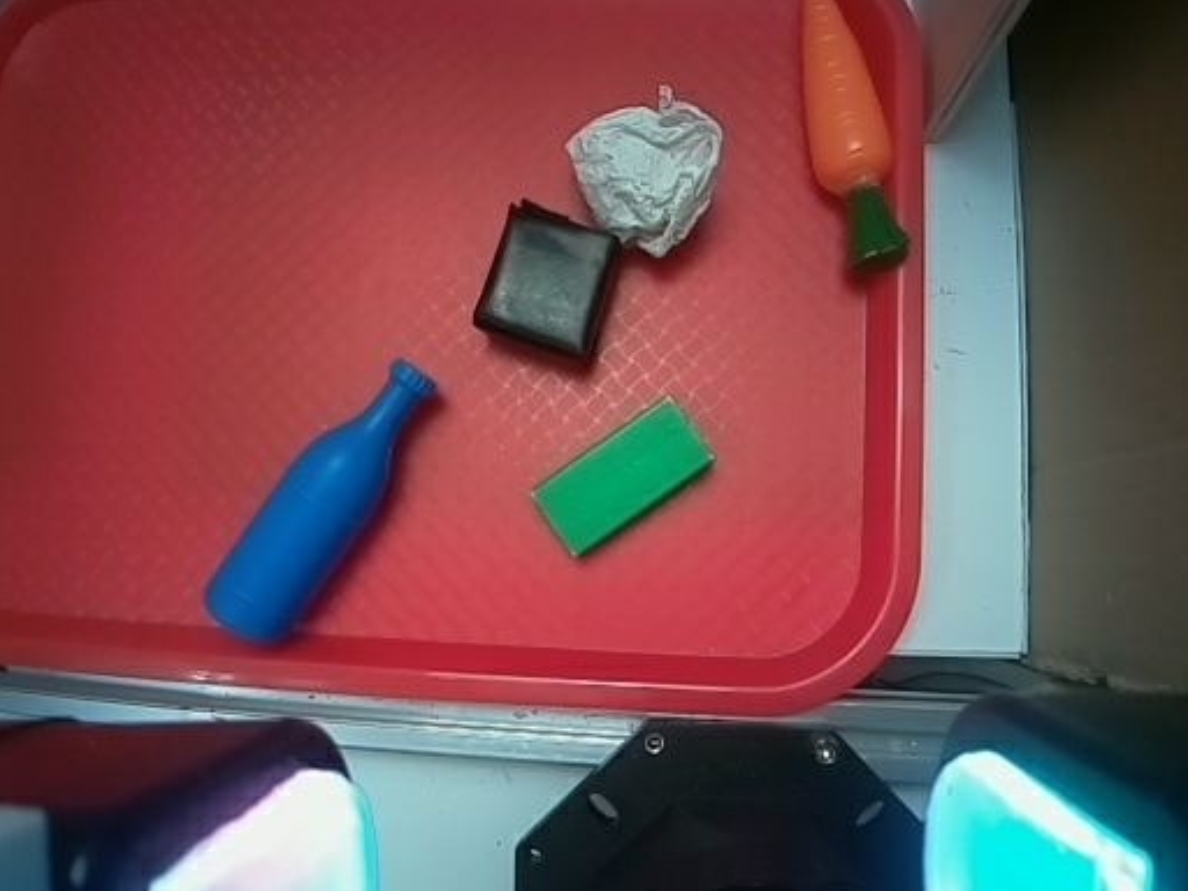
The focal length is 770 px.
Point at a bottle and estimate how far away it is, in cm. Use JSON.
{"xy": [319, 504], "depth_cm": 26.2}
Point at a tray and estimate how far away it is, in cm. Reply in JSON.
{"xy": [151, 133], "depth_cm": 30.4}
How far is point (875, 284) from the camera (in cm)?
28.8
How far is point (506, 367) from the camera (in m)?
0.290
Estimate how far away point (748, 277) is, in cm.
29.1
